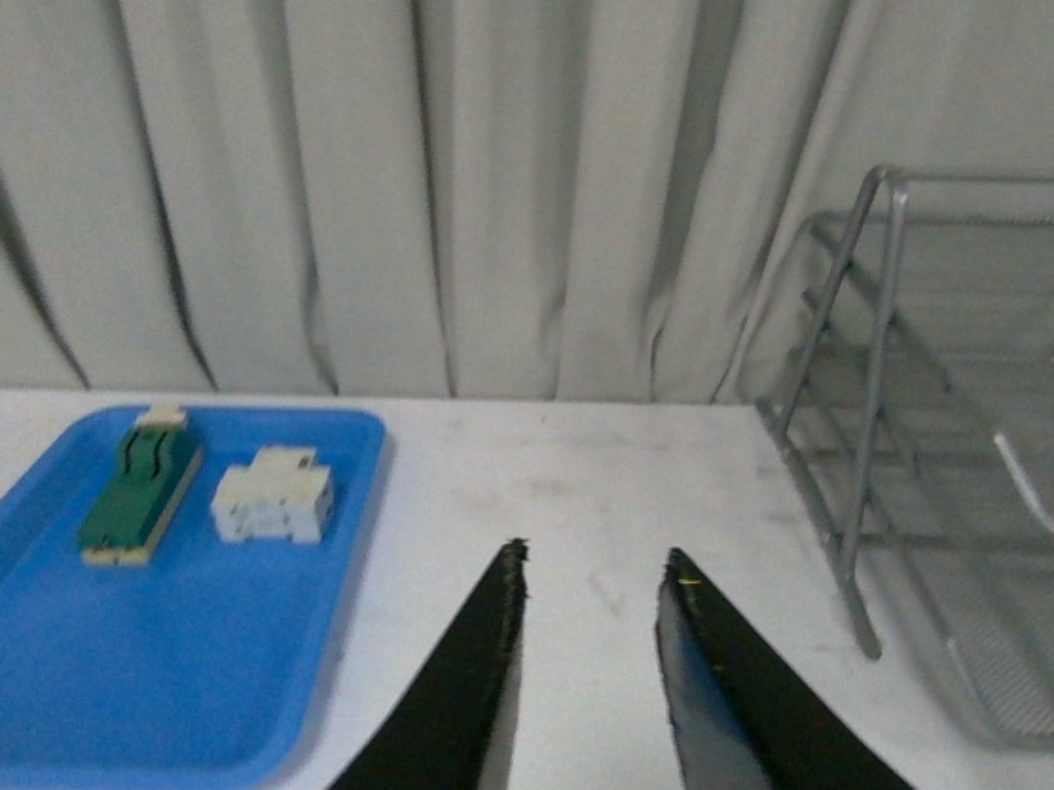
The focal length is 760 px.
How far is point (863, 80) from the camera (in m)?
0.508
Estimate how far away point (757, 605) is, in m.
0.498
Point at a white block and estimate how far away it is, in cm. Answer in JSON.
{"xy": [275, 495], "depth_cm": 52.7}
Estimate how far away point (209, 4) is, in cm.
48.2
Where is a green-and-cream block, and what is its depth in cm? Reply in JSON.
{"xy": [137, 487], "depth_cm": 54.5}
